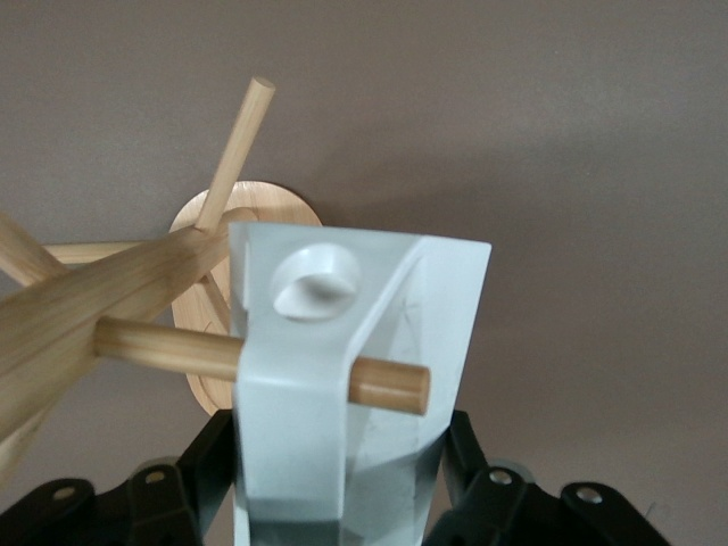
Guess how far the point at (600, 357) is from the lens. 409 mm
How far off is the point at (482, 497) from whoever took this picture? 103 mm
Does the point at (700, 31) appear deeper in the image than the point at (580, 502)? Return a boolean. true
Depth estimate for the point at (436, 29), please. 332 mm
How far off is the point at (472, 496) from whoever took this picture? 103 mm
